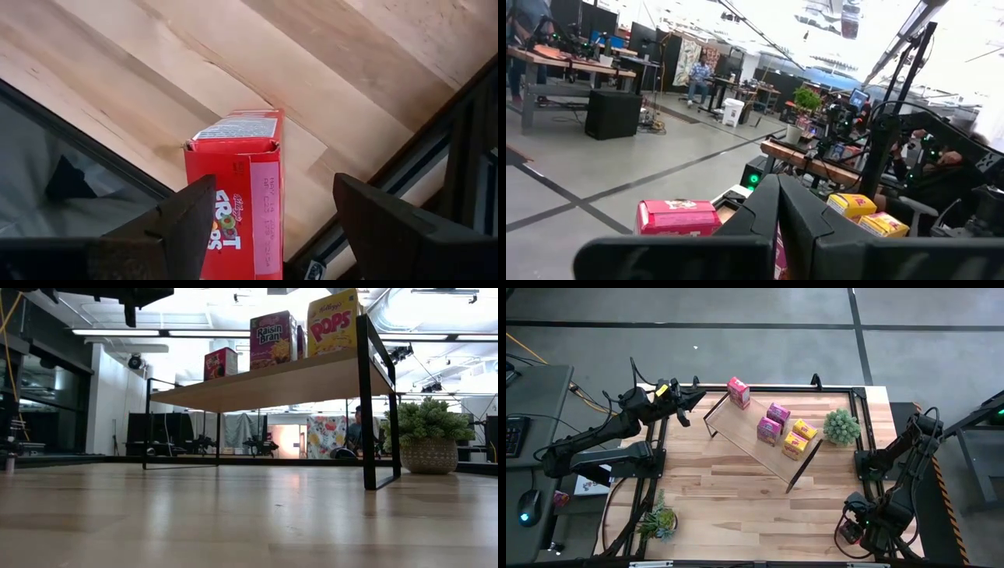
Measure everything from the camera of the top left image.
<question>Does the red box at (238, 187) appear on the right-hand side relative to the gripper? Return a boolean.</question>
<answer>false</answer>
